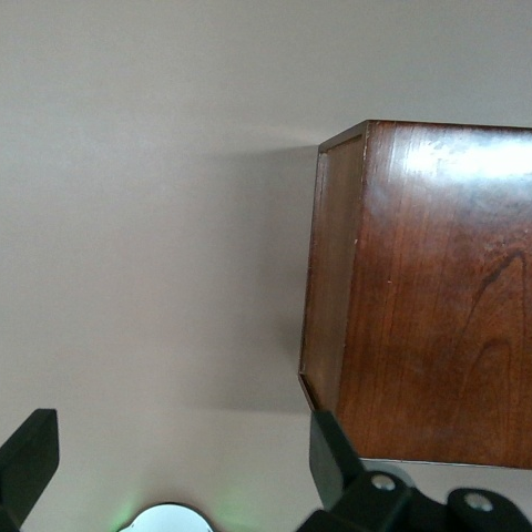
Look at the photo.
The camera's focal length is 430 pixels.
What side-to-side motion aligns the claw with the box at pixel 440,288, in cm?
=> Something like 23.4cm to the right.
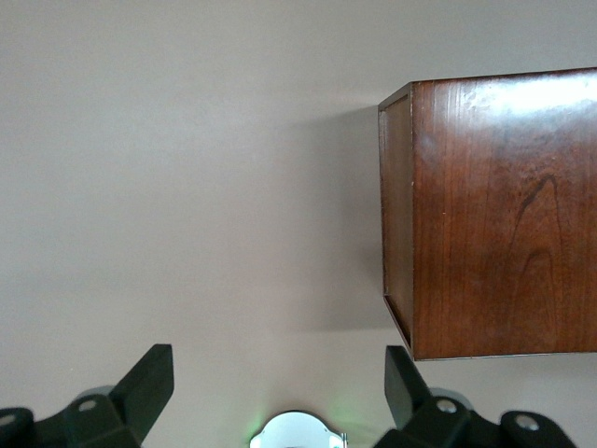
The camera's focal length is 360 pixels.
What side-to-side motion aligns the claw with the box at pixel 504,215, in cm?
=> Something like 24.9cm to the right.
